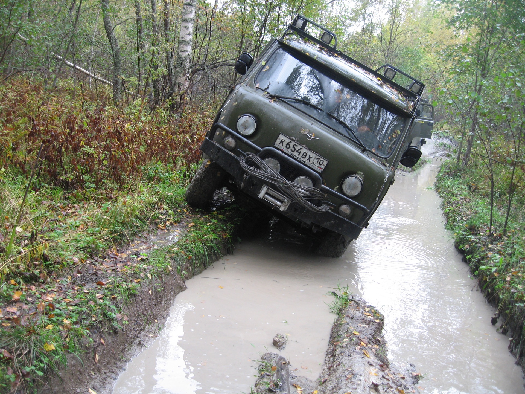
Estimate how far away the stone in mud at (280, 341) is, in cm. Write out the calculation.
Edges: (279, 333), (279, 350)
Real size ≈ 12.7 cm
Size in the image = 350 - 333 = 17 px
Focal length ≈ 390 px
Distance = focal length * real size / size in the image = 390 * 12.7 / 17 = 291.4 cm
